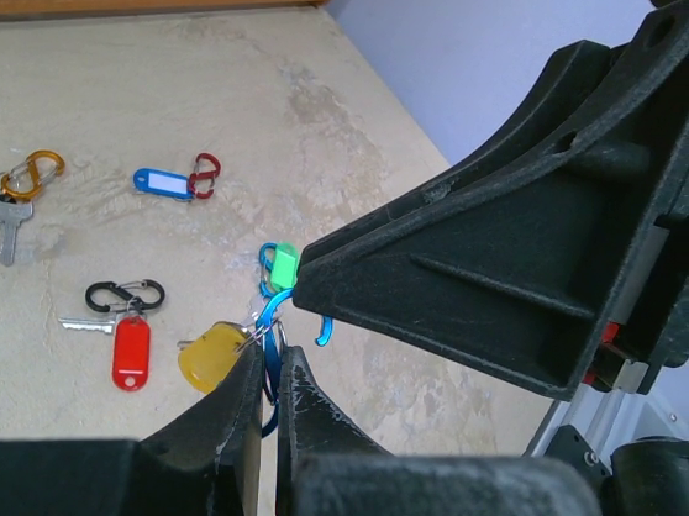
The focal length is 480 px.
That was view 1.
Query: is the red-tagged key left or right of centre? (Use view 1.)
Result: left
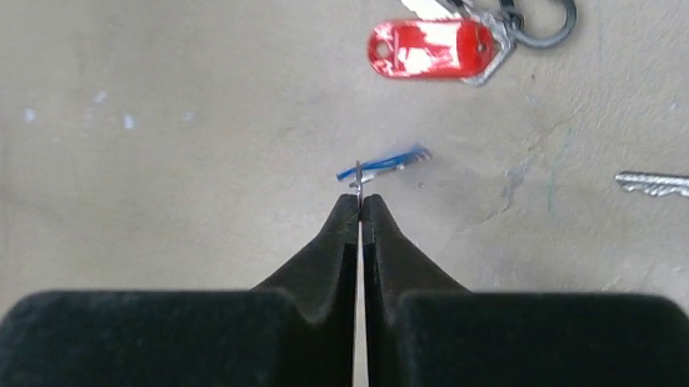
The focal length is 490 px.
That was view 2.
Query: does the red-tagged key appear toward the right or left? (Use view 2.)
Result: right
